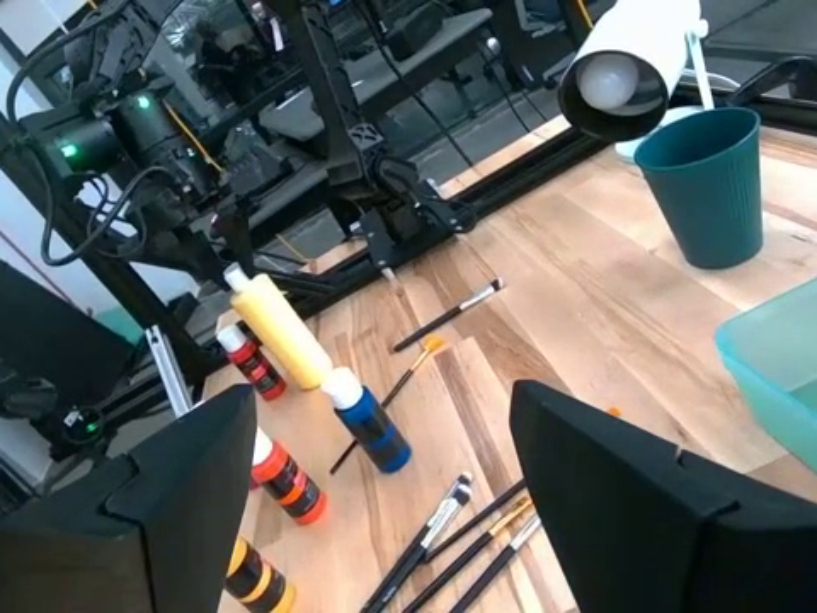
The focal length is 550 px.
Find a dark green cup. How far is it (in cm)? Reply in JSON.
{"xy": [722, 239], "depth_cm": 42.4}
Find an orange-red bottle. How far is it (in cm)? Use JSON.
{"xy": [279, 475], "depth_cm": 44.5}
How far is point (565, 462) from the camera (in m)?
0.085
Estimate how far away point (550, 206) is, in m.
0.665
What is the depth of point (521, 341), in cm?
50.4
